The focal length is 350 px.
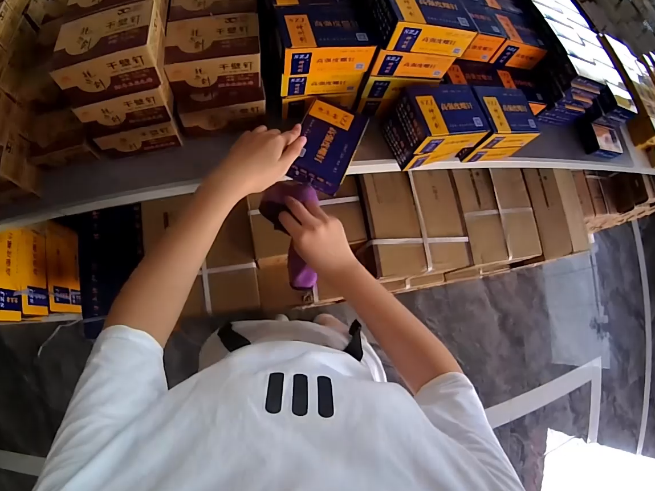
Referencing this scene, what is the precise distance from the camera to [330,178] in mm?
499

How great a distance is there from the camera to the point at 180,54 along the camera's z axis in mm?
387

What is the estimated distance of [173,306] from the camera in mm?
372

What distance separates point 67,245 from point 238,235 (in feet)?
3.237

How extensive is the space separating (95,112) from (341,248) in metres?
0.393

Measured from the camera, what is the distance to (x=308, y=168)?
19.67 inches

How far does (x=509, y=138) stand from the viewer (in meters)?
0.529

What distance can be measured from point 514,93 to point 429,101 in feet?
0.704

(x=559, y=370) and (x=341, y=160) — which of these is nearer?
(x=341, y=160)

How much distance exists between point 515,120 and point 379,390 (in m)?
0.493

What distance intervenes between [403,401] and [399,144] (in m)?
0.402

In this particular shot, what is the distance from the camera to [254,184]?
0.408m

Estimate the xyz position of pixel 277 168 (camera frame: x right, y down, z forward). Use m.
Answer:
(-0.061, -0.096, 0.424)

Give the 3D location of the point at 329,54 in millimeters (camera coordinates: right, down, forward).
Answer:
(11, -257, 423)

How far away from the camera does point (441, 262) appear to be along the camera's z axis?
0.869 meters

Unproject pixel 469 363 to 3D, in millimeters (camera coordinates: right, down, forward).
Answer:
(799, 626, 1733)

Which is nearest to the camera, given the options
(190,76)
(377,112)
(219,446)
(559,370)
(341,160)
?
(219,446)

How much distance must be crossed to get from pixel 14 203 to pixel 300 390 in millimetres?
661

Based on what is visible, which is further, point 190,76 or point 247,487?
point 190,76

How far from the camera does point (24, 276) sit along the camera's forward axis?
86.9cm

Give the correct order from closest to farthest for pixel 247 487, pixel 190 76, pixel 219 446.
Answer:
pixel 247 487 → pixel 219 446 → pixel 190 76

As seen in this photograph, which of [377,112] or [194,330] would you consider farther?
[194,330]

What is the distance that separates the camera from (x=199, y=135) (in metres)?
0.524
